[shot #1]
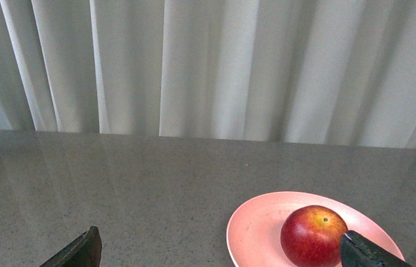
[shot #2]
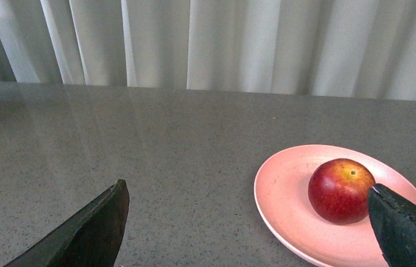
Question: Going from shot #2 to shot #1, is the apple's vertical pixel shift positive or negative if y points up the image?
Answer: negative

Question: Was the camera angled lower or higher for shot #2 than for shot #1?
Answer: lower

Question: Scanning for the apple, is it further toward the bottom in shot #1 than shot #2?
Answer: yes

